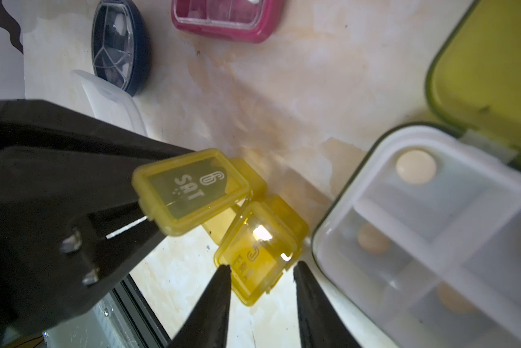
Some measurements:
How close are the fingertips to the small yellow pillbox at column 259, row 259, distance-wise in inches? Digits only.
Answer:
0.4
